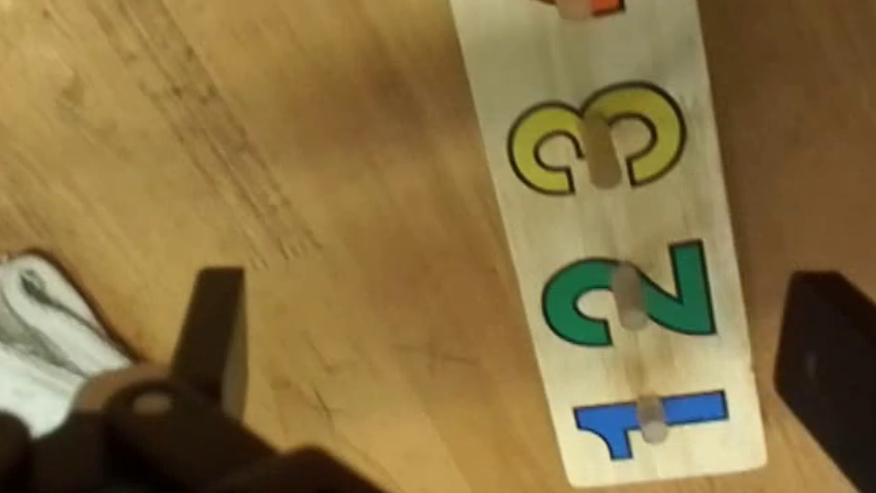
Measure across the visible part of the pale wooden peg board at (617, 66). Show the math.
Actual span ≈ 5.5 cm
Edges: (473, 90), (704, 52)
Span in pixels = √((704 - 473)² + (90 - 52)²) = 234 px
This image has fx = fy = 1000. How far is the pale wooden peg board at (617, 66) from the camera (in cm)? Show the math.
Distance from the camera = focal length × actual span / span in pixels = 1000 × 5.5 / 234 = 23.5 cm
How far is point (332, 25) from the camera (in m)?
0.25
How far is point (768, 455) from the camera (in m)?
0.28
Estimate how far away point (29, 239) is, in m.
0.29
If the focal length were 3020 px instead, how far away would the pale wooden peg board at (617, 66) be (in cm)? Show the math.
Distance from the camera = focal length × actual span / span in pixels = 3020 × 5.5 / 234 = 71.0 cm
